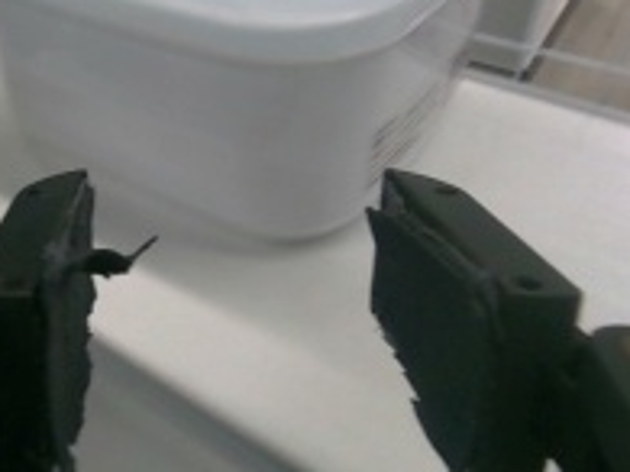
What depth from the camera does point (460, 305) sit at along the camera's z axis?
7.9 centimetres

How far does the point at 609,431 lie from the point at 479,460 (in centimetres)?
1.7

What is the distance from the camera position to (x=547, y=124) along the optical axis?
0.22 m

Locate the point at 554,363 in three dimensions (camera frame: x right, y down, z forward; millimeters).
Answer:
(23, 12, 76)

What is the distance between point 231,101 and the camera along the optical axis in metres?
0.15

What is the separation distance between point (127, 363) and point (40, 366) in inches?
3.39

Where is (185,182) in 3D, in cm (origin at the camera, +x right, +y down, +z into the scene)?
(-3.3, -1.3, 17.4)

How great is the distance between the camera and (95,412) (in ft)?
1.15

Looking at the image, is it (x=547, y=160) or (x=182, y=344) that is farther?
(x=547, y=160)

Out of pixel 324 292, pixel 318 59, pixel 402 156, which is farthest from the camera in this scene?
pixel 402 156

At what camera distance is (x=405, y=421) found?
0.15 metres

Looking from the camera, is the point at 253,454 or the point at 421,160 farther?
the point at 421,160

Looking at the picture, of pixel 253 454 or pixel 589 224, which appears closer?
pixel 253 454

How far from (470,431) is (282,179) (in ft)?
0.30

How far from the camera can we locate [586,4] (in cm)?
206.6

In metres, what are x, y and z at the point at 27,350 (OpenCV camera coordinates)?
(-0.029, 0.012, 0.068)

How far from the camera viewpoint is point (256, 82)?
143 mm

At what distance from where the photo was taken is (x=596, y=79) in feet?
5.85

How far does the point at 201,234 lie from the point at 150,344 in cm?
3.6

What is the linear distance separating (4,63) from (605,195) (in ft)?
0.54

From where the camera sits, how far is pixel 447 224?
0.281ft

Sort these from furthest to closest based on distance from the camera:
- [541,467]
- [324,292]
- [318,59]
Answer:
1. [324,292]
2. [318,59]
3. [541,467]

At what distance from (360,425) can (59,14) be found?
0.11m
